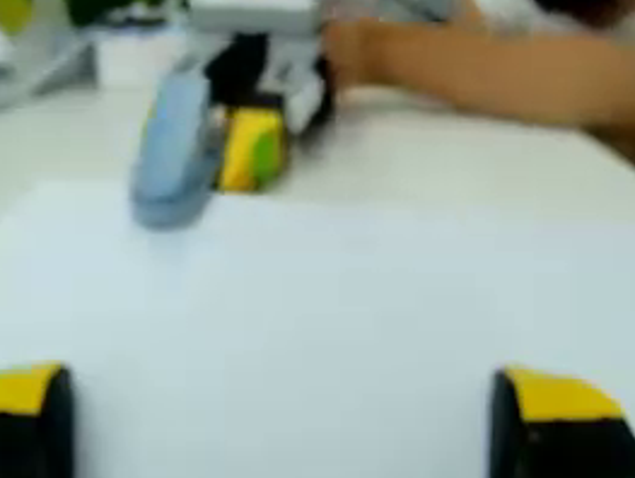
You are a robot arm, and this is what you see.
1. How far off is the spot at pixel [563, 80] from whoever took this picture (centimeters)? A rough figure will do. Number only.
34
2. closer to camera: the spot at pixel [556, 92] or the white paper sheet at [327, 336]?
white paper sheet at [327, 336]
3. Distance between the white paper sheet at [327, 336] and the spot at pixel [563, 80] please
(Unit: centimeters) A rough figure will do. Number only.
30
